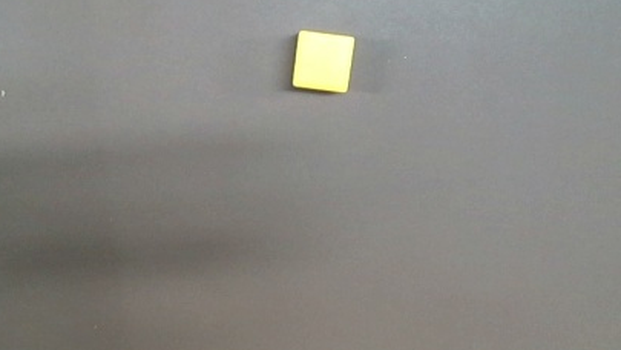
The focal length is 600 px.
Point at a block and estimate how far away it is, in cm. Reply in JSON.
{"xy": [322, 62], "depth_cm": 53.9}
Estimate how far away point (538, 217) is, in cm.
61.1
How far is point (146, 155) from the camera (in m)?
0.60
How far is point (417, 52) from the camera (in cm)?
57.3
